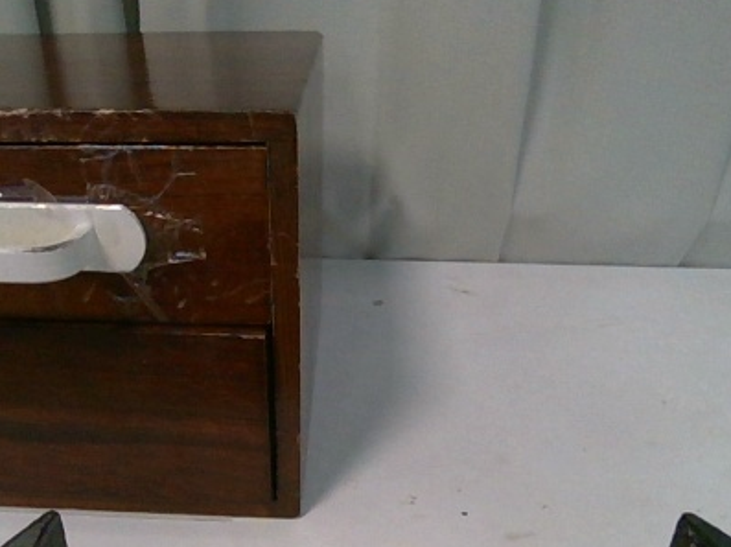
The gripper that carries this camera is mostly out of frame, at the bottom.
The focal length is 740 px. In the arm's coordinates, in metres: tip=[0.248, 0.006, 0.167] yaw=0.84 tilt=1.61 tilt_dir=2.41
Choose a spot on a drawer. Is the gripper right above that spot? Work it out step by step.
Drawer: at (32, 413)
Spot straight below the gripper: below the image
Error right in the image ≈ -0.140 m
Error up in the image ≈ 0.228 m
Image right, in the arm's axes = (cos(yaw), sin(yaw)) = (cos(0.84), sin(0.84)) = (0.667, 0.745)
Image up, in the arm's axes = (-sin(yaw), cos(yaw)) = (-0.745, 0.667)
Move = error right × image right + error up × image up = -0.140 × (0.667, 0.745) + 0.228 × (-0.745, 0.667) = (-0.263, 0.048) m
Goal = tip + move = (0.248, 0.006) + (-0.263, 0.048) = (-0.015, 0.054) m
Distance to move = √((-0.263)² + 0.048²) = 0.267 m
Lined up (within 0.02 m)? 0.267 ≥ 0.02, so no
